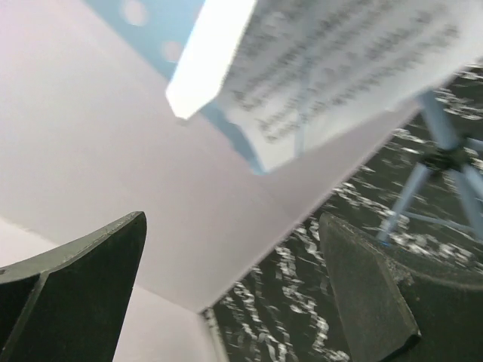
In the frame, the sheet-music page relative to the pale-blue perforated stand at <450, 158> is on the left.
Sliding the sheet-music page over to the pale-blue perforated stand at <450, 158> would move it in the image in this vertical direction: down.
